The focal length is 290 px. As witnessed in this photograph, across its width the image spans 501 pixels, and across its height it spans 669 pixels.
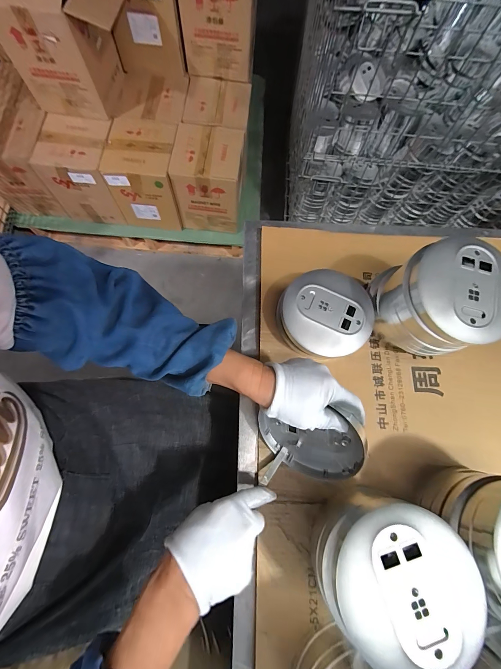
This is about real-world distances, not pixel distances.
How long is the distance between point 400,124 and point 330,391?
108.5cm

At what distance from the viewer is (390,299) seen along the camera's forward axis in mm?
407

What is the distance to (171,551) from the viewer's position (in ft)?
0.910

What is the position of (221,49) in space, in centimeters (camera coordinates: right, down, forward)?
(-9.5, -94.5, 96.0)

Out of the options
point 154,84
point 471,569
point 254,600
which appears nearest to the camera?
point 471,569

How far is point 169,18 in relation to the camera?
862 mm

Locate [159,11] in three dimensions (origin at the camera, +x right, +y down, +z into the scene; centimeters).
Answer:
(-26.8, -94.8, 84.8)

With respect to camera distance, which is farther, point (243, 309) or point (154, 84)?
point (154, 84)

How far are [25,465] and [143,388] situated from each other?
9.88 inches

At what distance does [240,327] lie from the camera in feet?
1.525

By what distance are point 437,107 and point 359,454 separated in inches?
51.95

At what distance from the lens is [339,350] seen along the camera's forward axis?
0.406m

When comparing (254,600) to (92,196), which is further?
(92,196)

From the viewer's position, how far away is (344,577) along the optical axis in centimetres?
26.3

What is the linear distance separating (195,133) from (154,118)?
15.0 centimetres

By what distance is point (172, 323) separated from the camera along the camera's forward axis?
1.021ft

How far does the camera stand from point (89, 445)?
0.369 m

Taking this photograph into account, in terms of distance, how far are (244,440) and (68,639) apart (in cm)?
29.7

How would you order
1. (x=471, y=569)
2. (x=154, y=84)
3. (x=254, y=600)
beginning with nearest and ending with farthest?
(x=471, y=569) < (x=254, y=600) < (x=154, y=84)

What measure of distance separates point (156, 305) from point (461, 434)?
1.467ft

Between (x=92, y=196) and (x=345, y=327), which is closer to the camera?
(x=345, y=327)

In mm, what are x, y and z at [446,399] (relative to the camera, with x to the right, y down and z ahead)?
(290, 95, 428)

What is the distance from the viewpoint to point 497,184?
96.8cm
